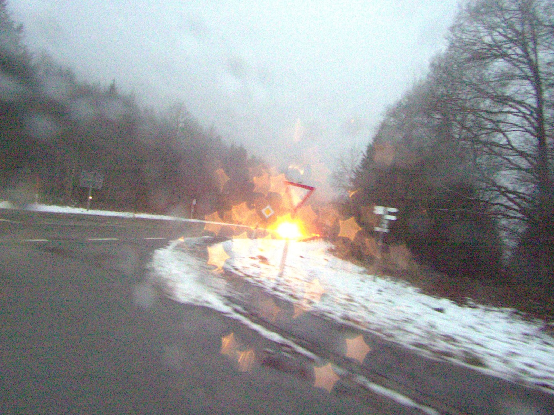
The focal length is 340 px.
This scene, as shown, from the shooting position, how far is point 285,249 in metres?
19.6

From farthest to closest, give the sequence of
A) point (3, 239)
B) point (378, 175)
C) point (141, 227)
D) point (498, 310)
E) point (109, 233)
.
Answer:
point (378, 175)
point (141, 227)
point (109, 233)
point (498, 310)
point (3, 239)

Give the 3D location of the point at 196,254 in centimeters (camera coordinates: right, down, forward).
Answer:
(-262, 145, 1089)

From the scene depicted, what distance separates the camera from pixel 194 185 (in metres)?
65.2

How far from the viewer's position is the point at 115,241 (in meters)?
11.8

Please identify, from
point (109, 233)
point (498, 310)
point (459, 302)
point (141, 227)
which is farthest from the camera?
point (141, 227)

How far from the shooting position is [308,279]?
376 inches

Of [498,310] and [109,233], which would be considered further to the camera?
[109,233]

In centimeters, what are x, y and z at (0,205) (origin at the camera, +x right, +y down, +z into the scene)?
(-1641, -9, 1938)

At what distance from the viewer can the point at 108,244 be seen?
35.2ft

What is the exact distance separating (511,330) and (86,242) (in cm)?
1212

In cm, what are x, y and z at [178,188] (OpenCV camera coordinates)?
(-1639, -304, 5620)

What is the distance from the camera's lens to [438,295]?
11881 mm

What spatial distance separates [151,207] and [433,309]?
4711cm

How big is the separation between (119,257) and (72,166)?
28.8m

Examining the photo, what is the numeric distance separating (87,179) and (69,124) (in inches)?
278

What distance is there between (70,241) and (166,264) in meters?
4.04

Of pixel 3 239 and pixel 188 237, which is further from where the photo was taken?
pixel 188 237

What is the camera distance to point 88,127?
32842 mm

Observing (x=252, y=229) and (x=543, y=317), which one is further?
(x=252, y=229)

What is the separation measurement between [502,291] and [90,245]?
43.5ft

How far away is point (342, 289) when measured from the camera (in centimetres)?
886

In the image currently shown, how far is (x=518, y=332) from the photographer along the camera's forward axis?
861 centimetres
